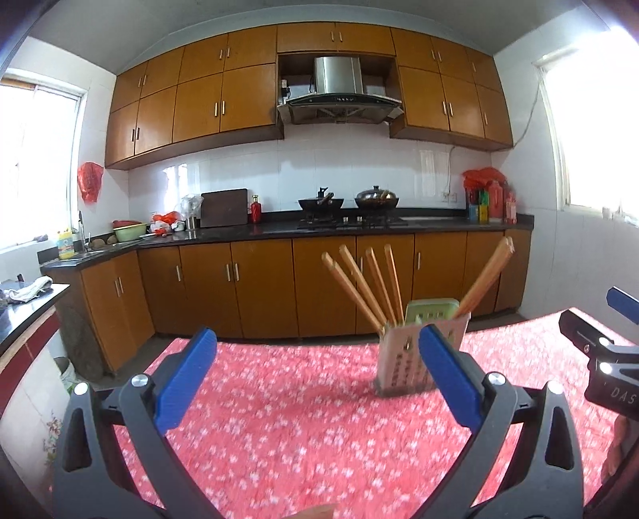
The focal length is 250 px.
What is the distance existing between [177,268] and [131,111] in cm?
150.4

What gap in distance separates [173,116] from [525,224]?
296.0 cm

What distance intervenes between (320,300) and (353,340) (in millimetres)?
378

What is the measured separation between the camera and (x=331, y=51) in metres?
1.35

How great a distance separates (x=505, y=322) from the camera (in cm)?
155.4

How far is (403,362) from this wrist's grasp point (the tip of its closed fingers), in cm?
26.2

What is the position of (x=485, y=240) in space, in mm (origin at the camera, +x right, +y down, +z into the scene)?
(1209, -150, 1480)

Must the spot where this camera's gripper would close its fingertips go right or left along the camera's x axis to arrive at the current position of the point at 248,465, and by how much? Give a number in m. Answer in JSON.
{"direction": "left", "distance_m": 0.090}

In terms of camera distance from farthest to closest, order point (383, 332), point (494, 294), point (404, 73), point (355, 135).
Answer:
point (355, 135)
point (494, 294)
point (404, 73)
point (383, 332)

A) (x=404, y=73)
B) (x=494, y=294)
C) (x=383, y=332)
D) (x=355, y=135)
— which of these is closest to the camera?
(x=383, y=332)

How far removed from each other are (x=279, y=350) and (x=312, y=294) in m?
1.04

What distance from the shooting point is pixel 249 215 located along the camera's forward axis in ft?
6.37

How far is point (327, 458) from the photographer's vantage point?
0.24m

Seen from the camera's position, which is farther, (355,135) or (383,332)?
(355,135)

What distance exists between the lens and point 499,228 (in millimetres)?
1464

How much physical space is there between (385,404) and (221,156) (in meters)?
2.13

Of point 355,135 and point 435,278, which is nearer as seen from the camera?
point 435,278

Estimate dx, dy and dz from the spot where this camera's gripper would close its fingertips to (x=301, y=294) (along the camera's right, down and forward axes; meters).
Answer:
(-0.105, 0.177, 1.407)

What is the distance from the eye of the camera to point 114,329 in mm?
1106

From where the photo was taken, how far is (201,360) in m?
0.09

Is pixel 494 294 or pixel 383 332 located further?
pixel 494 294

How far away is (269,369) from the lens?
0.43m

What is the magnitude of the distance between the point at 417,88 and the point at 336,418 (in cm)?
203.8

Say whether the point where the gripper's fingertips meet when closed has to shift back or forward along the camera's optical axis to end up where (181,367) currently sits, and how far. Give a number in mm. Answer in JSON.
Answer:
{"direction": "back", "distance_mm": 55}

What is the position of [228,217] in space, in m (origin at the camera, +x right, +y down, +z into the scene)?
(-0.741, -0.357, 1.903)

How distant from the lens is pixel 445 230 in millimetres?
1460

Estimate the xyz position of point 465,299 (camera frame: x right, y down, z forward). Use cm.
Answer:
(20.5, 5.3, 29.5)
